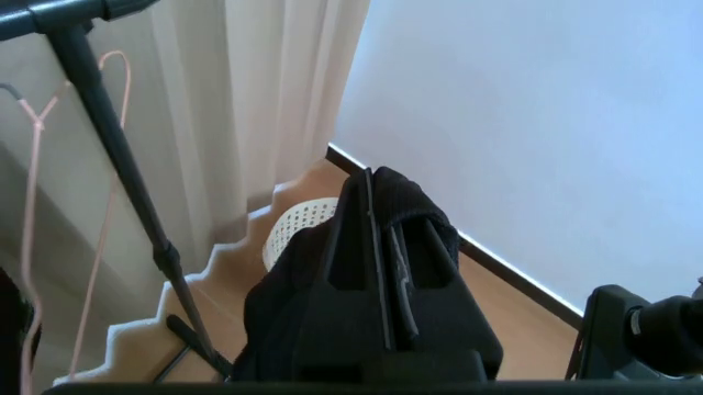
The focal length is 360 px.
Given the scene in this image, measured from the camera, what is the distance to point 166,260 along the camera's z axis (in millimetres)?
560

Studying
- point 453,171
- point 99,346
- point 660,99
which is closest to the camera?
point 660,99

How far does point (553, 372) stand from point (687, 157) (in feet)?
3.023

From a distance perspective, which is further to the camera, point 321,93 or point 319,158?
point 319,158

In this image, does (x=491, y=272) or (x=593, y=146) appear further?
(x=491, y=272)

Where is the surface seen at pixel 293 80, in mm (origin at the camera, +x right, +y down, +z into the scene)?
(-161, -365, 1108)

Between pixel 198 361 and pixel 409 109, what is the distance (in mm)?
1156

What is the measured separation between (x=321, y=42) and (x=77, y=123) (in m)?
0.690

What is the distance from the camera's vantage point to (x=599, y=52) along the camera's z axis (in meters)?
0.925

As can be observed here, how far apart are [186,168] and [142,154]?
0.154m

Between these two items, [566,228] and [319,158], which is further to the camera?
[319,158]

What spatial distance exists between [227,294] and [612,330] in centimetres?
119.7

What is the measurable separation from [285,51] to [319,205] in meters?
0.552

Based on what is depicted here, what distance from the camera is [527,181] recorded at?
125.4 centimetres

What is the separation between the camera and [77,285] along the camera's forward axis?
86.6 cm

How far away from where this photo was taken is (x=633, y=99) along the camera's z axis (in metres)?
0.941

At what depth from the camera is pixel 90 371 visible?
110.7 centimetres

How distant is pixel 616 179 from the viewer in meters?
1.085

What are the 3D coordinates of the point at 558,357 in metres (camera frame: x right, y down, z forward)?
(0.863, 0.643, 1.442)

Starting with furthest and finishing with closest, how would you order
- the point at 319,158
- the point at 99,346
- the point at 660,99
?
the point at 319,158 > the point at 99,346 > the point at 660,99

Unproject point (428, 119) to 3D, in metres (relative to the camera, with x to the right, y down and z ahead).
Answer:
(0.307, -0.296, 1.329)

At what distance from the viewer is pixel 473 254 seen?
1.600 metres

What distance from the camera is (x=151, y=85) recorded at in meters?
0.677
